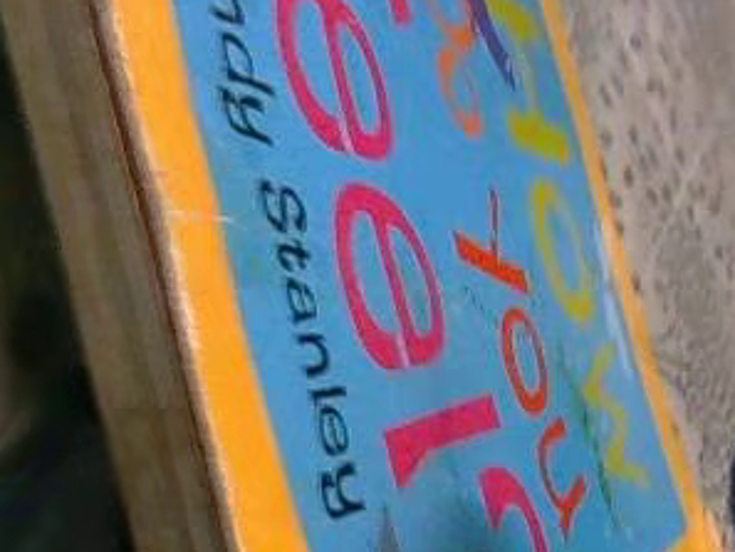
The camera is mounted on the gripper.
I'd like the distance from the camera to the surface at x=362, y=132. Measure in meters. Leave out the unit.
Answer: 0.124
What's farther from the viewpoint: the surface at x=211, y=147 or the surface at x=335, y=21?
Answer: surface at x=335, y=21
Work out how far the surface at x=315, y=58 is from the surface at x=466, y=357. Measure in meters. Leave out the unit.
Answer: 0.044
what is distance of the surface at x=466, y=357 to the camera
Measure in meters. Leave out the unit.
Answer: 0.134
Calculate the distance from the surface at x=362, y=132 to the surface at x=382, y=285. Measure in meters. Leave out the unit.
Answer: 0.020
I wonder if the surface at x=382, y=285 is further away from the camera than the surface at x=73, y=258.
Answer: yes
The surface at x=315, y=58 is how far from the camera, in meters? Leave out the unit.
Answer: 0.118
